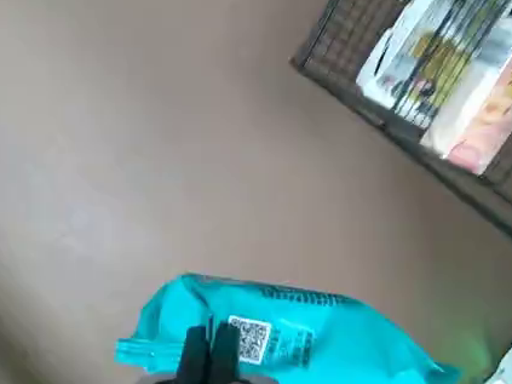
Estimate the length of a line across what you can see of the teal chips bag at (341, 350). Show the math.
True size ≈ 11.5 cm
Opposite edges: (138, 316), (457, 370)
Size in pixels = √((457 - 138)² + (370 - 316)²) = 324 px
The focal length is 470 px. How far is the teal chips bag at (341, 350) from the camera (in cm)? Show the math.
Distance from the camera = focal length × true size / size in pixels = 470 × 11.5 / 324 = 16.7 cm
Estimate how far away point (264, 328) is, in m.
0.162
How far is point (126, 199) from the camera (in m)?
0.580
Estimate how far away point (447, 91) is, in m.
0.470
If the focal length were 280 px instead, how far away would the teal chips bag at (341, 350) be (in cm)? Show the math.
Distance from the camera = focal length × true size / size in pixels = 280 × 11.5 / 324 = 9.9 cm
